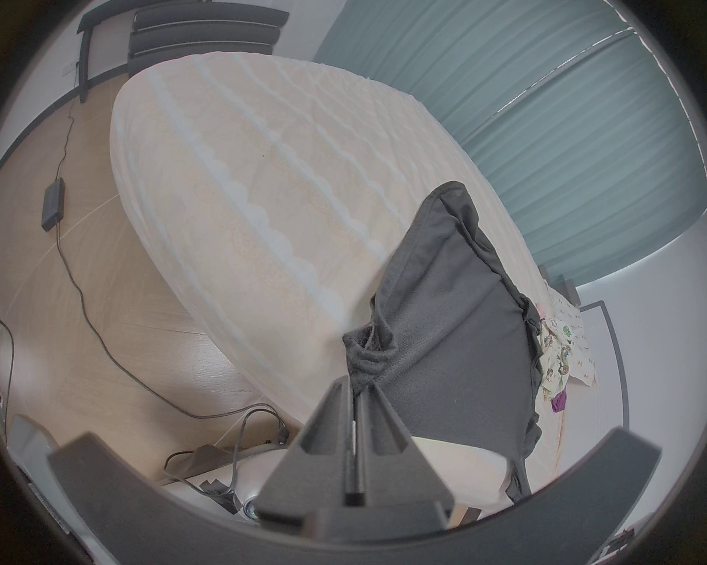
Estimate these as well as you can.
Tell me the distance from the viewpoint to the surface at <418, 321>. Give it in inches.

Approximately 6.9 in.

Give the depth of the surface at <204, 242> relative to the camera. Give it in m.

Approximately 0.109 m.

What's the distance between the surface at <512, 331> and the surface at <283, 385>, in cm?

Approximately 42.5 cm.

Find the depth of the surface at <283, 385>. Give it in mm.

Approximately 112 mm.

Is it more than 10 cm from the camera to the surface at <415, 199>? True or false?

True.

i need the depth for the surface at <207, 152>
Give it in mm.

Approximately 122 mm.

